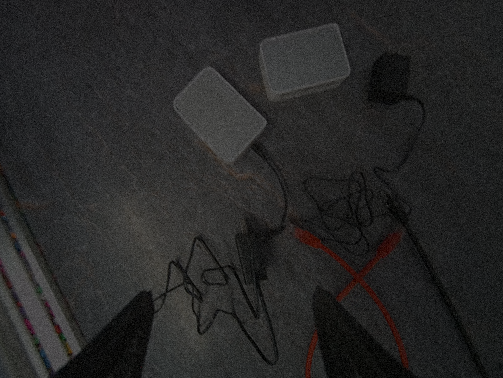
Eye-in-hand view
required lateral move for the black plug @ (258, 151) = Right
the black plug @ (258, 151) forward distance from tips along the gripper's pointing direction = 8.0 in
